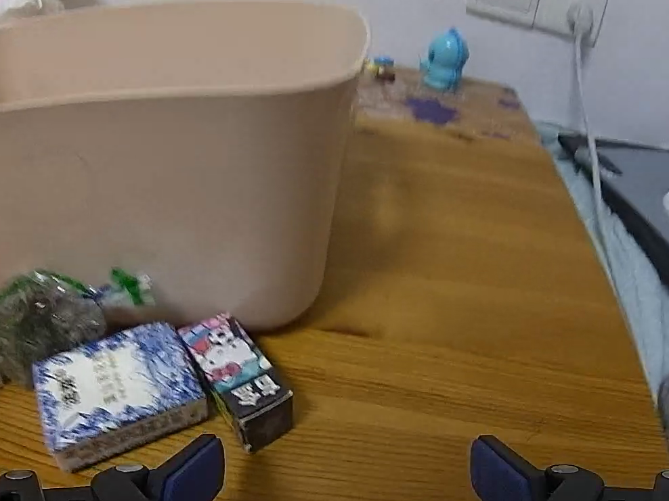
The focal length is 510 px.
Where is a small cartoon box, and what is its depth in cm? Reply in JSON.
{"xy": [254, 397], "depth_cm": 17.9}
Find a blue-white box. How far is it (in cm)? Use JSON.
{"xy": [114, 394], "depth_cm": 17.4}
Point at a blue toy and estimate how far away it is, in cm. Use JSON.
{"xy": [449, 52], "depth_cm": 49.0}
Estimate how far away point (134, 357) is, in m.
0.187
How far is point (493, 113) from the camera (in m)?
0.490
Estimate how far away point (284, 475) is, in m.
0.184
